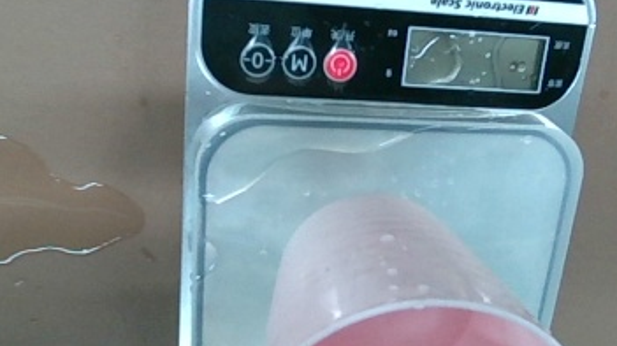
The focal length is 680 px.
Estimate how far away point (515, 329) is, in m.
0.175
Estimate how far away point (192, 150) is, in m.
0.243
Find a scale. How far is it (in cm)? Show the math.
Location: (352, 72)
Opposite edges: (184, 191), (576, 205)
Size in pixels = √((576 - 184)² + (205 - 191)²) = 392 px
Physical size ≈ 14.8 cm
Depth = focal length × physical size / size in pixels = 680 × 14.8 / 392 = 25.7 cm
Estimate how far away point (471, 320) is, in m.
0.218
